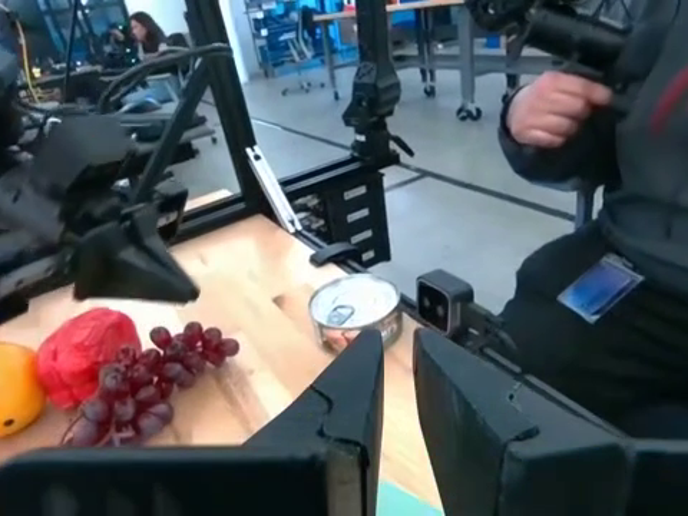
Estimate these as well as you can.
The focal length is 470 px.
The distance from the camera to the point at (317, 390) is 3 inches.
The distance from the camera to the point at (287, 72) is 222 inches.
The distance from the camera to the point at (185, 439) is 14 inches.
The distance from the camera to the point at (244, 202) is 29 inches.
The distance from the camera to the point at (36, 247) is 12 inches.
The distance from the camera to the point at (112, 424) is 14 inches.
